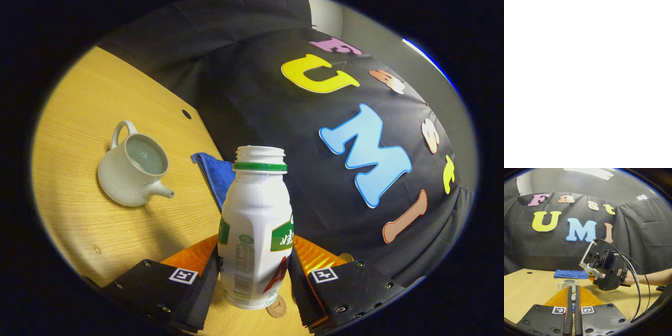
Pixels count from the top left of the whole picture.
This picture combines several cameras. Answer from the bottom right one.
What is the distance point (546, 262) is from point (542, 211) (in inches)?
29.27

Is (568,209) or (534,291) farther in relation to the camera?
(568,209)

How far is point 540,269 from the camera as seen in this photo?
0.69m

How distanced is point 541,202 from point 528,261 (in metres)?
0.98

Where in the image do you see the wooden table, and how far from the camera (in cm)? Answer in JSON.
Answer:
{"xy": [515, 289], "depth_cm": 20.0}

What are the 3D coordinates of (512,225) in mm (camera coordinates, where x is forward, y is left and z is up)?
(499, 917, 409)

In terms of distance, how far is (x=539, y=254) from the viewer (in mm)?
684

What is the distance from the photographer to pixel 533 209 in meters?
0.65

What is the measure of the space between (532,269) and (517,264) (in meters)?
0.22

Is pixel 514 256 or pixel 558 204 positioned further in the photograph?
pixel 558 204

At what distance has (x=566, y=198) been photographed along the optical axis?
839 mm

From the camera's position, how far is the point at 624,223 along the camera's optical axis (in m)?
1.08

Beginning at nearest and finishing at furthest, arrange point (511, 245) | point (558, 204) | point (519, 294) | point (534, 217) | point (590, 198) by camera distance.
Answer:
point (519, 294), point (511, 245), point (534, 217), point (558, 204), point (590, 198)

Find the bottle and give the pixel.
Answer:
(594, 272)

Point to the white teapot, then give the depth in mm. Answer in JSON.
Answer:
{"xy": [568, 284], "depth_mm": 330}

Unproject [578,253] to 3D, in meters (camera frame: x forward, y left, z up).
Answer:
(0.837, 0.101, -0.019)

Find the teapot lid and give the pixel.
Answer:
[573,297]

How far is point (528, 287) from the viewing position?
10.93 inches

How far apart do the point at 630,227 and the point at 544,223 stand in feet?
4.08

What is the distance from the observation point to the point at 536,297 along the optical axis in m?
0.22

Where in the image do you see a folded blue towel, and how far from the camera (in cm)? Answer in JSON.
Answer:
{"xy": [570, 274], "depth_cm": 62.5}

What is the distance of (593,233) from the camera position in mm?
914
